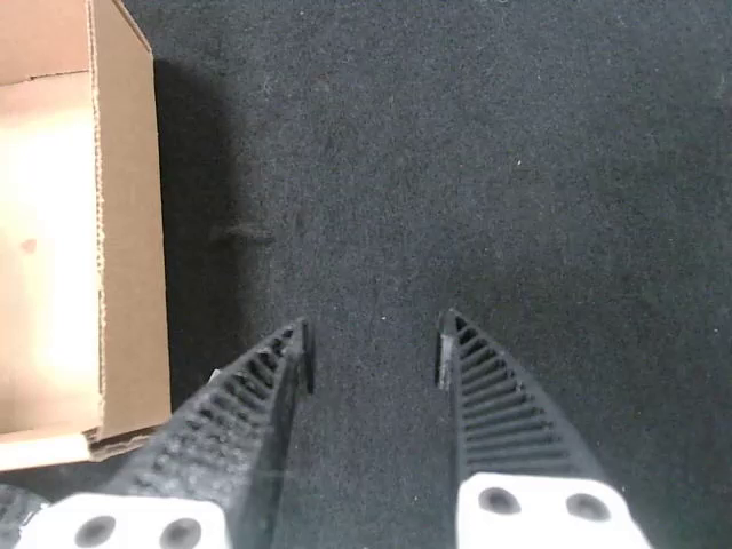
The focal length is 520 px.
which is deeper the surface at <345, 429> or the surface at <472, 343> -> the surface at <345, 429>
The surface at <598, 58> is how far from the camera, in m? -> 0.197 m
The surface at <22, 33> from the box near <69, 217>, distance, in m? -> 0.066 m
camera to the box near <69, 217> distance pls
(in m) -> 0.196 m
